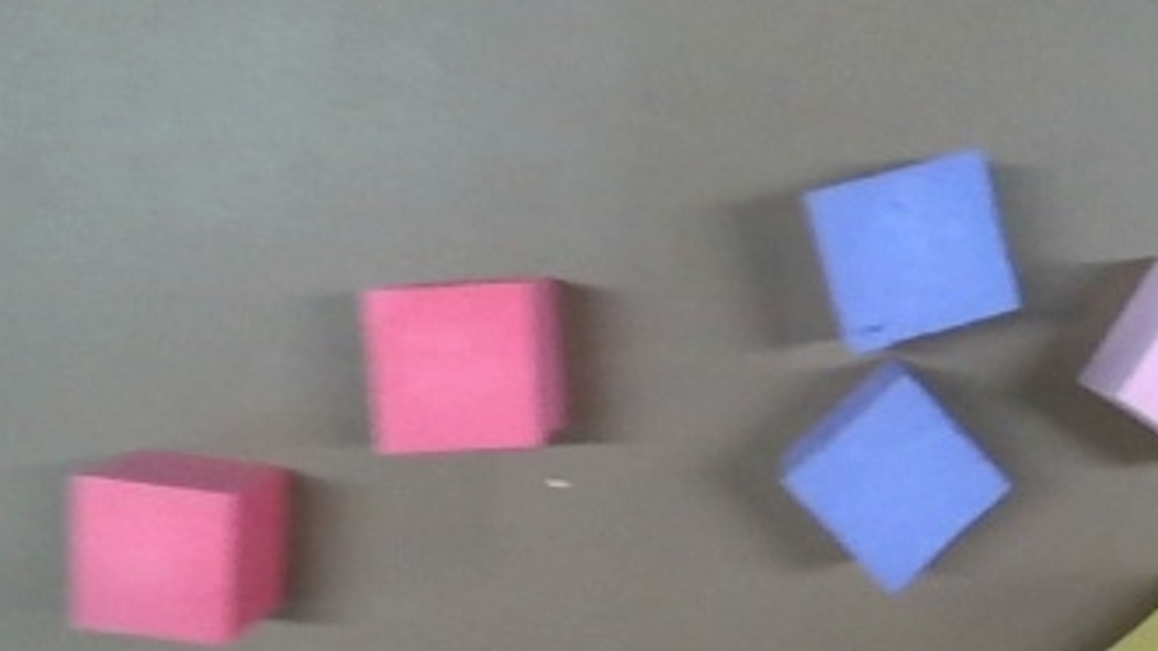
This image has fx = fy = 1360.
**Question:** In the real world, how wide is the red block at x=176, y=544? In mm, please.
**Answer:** 85 millimetres

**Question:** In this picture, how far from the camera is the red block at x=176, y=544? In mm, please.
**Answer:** 502 millimetres

